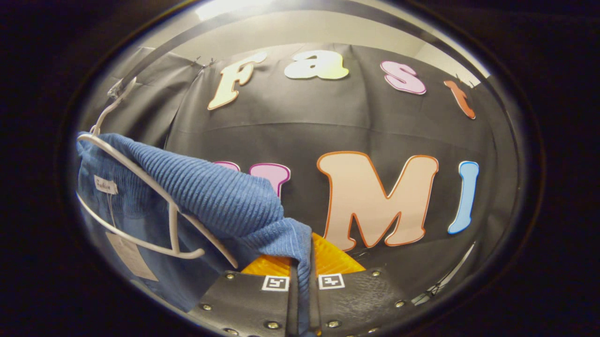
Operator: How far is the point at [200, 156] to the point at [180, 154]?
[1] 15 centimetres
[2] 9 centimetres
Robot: 1
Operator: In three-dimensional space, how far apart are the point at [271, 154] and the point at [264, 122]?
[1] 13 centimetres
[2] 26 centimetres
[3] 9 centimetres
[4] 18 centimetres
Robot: 1
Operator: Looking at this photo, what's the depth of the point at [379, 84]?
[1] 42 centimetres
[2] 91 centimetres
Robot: 1
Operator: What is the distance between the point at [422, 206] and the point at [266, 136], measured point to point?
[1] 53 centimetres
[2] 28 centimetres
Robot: 1
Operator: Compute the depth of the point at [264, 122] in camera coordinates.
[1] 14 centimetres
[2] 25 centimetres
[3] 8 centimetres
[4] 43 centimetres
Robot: 4
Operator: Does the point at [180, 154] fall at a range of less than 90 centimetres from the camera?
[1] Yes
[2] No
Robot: 1
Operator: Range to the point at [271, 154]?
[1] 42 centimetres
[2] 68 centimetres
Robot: 1
